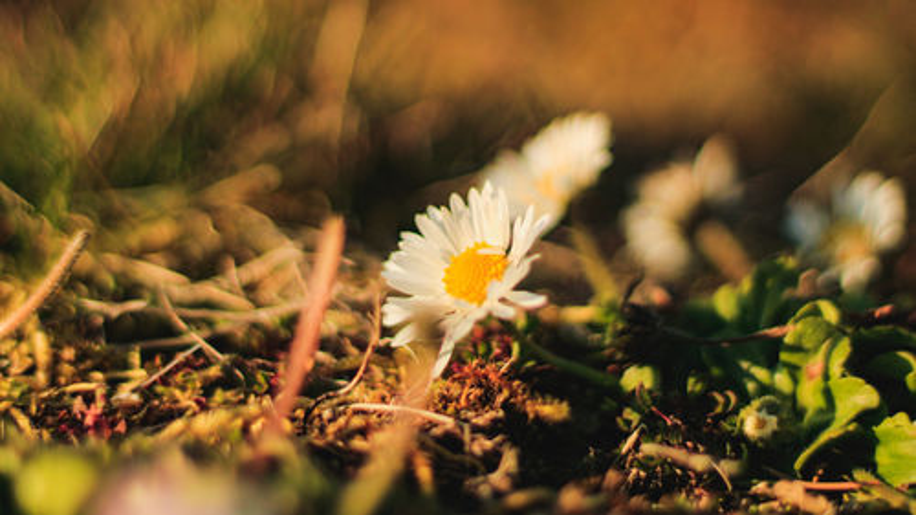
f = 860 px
Q1. Who's closer to the camera, the surface at (17, 154) or the yellow flower center seen at (473, 273)?
A1. yellow flower center seen at (473, 273)

Q2. Distance of the thin brown stick seen at (310, 317) from the lens? [cm] Leave out the unit.
A2. 9.7

Q3. distance from the surface at (684, 418) to the broad green leaf seen at (839, 413)? [cm] Leave out the unit.
A3. 1.7

Q4. From where this photo was taken, how far away is the broad green leaf seen at (839, 413)? [cm] Leave out the unit.
A4. 9.9

Q5. I want to know how far the surface at (684, 418) is from the camera. [cm] Leave out the unit.
A5. 10.2

